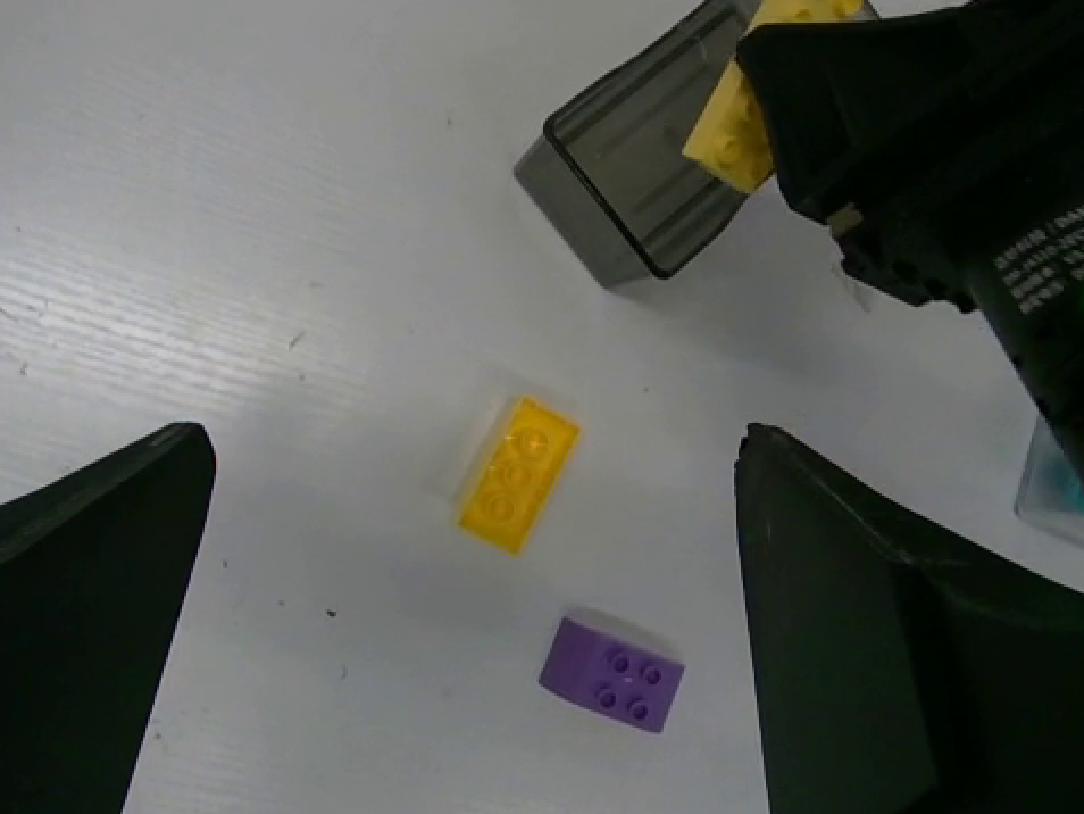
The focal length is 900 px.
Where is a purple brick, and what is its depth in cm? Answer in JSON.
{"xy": [601, 671], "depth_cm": 38.5}
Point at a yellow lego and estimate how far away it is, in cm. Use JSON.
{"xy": [530, 449], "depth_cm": 38.4}
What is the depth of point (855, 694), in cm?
8.8
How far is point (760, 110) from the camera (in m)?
0.298
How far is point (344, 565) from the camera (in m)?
0.382
